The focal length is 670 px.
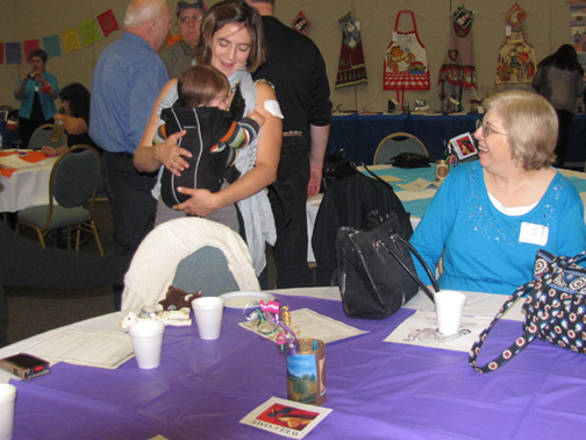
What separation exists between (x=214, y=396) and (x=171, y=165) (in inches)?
42.7

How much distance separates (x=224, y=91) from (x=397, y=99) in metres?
7.80

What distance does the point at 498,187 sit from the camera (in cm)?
213

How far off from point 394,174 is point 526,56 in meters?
5.74

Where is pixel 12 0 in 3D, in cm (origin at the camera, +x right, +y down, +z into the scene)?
(-414, -324, 1008)

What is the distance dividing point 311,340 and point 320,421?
0.54ft

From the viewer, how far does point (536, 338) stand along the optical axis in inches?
61.6

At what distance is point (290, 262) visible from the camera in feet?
9.36

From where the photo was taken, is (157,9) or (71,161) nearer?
(157,9)

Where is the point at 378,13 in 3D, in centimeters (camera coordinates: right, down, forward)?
(123, -298, 955)

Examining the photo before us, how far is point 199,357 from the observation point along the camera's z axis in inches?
59.6

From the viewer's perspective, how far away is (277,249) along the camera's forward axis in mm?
2849

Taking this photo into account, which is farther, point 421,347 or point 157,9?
point 157,9

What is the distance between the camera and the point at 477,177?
218 centimetres

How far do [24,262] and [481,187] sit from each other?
139 centimetres

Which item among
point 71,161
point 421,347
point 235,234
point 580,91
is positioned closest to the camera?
point 421,347

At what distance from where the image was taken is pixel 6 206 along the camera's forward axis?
4904 mm

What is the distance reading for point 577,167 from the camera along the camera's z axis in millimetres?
8107

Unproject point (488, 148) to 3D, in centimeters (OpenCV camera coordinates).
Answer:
(63, -23, 210)

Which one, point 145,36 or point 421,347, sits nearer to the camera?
point 421,347

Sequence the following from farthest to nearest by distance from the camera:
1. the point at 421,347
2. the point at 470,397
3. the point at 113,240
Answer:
the point at 113,240
the point at 421,347
the point at 470,397

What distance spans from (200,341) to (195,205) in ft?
2.32

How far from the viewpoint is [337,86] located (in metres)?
9.88
